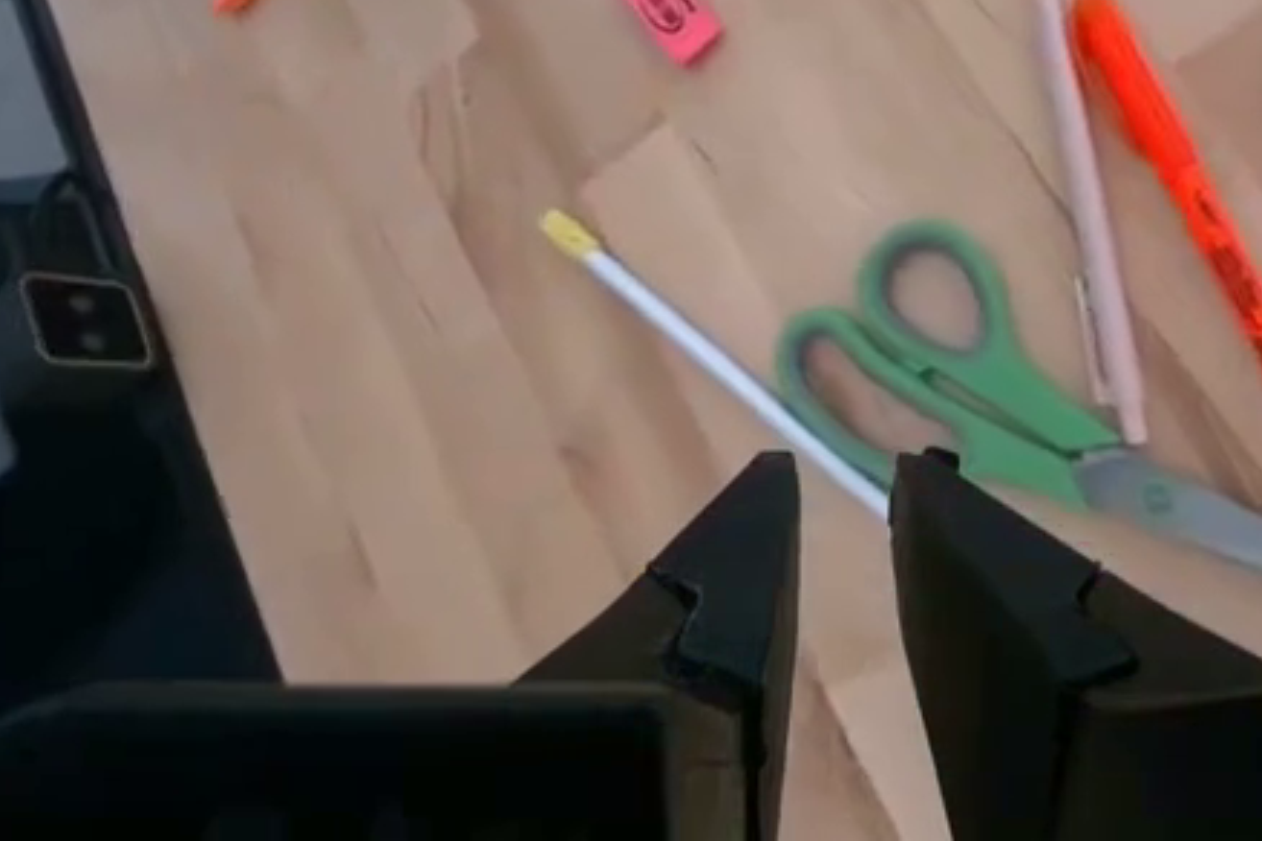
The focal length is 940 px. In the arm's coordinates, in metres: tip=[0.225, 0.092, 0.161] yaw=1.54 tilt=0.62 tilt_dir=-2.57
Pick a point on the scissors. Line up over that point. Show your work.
Scissors: pixel (1061, 416)
Going straight down, the gripper lands at: (1026, 472)
Offset right in the picture ≈ 0.010 m
Offset up in the picture ≈ 0.015 m
Picture right, in the arm's axes = (cos(yaw), sin(yaw)) = (cos(1.54), sin(1.54)) = (0.031, 1.000)
Picture up, in the arm's axes = (-sin(yaw), cos(yaw)) = (-1.000, 0.031)
Move = offset right × picture right + offset up × picture up = 0.010 × (0.031, 1.000) + 0.015 × (-1.000, 0.031) = (-0.015, 0.010) m
Goal = tip + move = (0.225, 0.092) + (-0.015, 0.010) = (0.210, 0.102) m
Distance to move = √((-0.015)² + 0.010²) = 0.018 m
Lined up before moving (within 0.02 m)? 0.018 < 0.02, so yes
